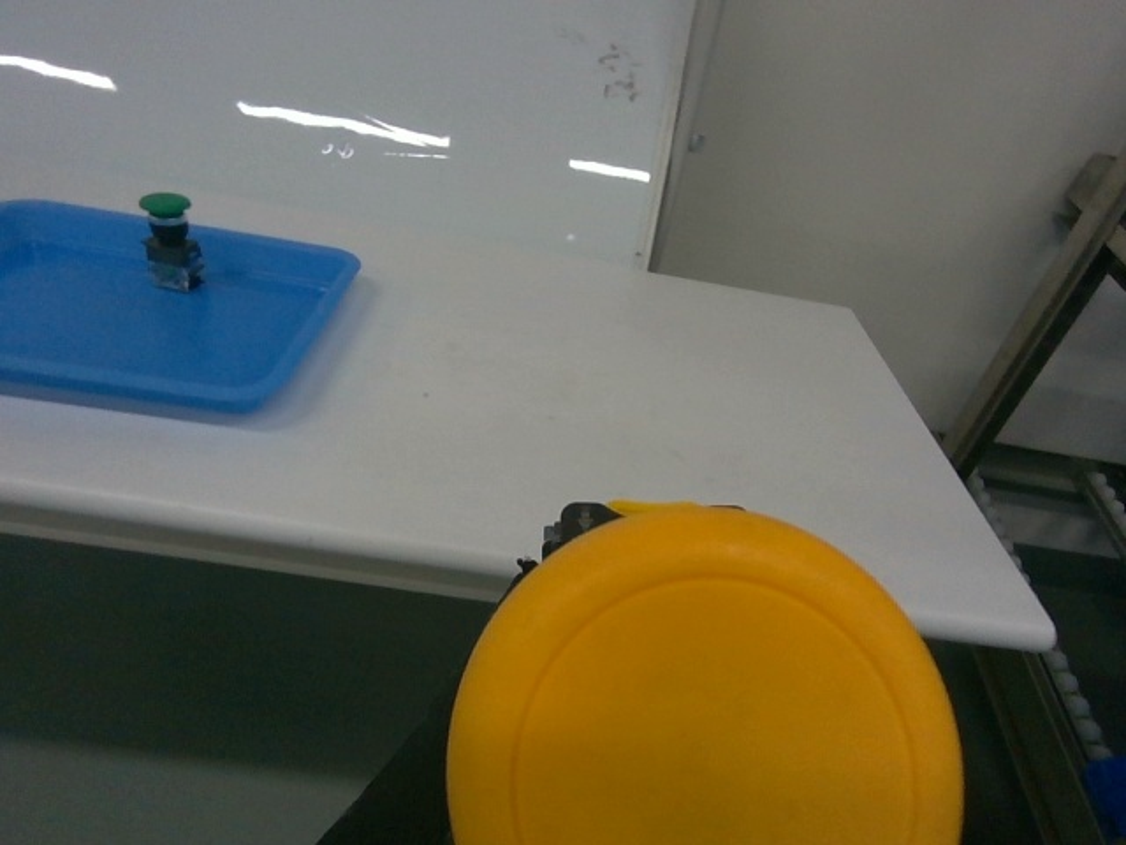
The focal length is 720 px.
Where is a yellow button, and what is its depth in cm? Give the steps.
Pixel: (701, 678)
Endpoints: (465, 675), (938, 675)
Size in pixels = 938 - 465 = 473 px
Real size: about 4.9 cm
Distance = focal length * real size / size in pixels = 720 * 4.9 / 473 = 7.5 cm
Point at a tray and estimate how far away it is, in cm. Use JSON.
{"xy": [57, 264], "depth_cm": 61.4}
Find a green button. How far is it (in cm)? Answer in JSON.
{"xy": [166, 206], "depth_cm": 57.0}
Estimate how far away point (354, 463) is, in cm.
48.1
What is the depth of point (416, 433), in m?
0.52
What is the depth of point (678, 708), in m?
0.07
